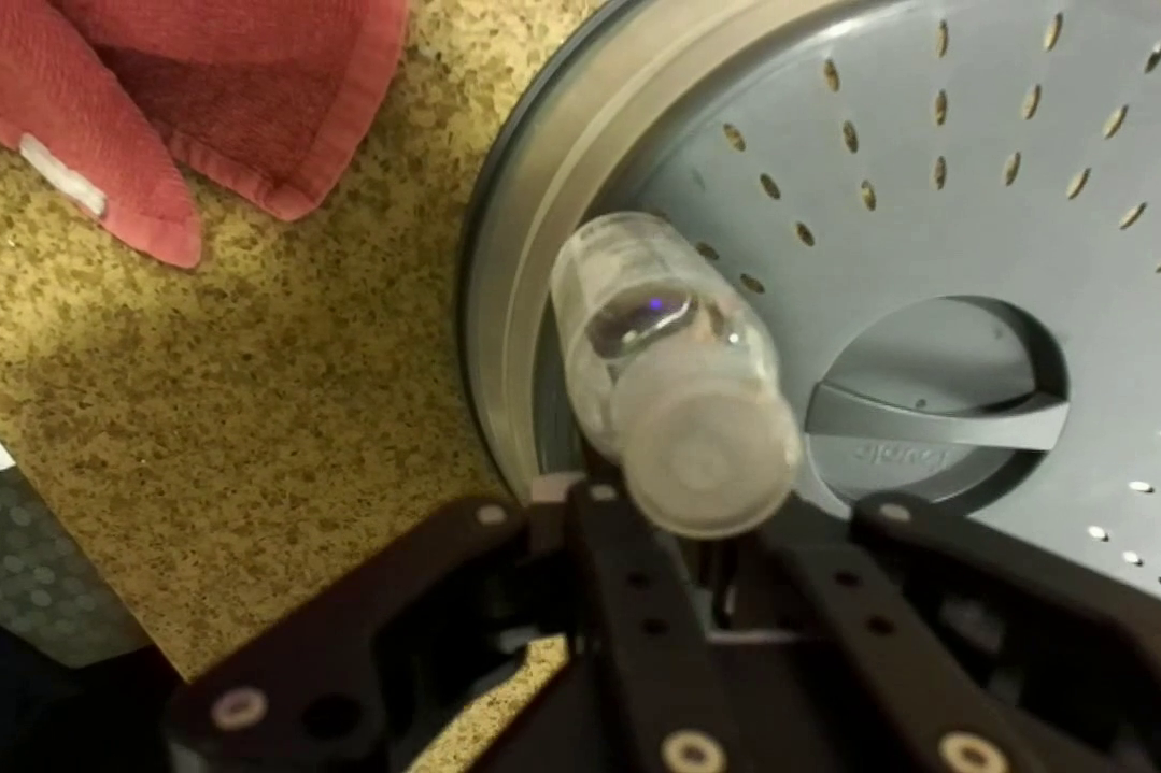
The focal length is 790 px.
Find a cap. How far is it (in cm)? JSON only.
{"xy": [701, 415], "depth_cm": 11.0}
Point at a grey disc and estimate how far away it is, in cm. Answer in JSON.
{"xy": [911, 157], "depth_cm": 18.3}
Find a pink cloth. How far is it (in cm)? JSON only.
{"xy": [232, 87], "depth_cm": 25.2}
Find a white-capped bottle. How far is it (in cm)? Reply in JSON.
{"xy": [673, 372], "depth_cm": 11.6}
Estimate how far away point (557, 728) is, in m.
0.08
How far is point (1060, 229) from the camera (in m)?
0.19
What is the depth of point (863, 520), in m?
0.13
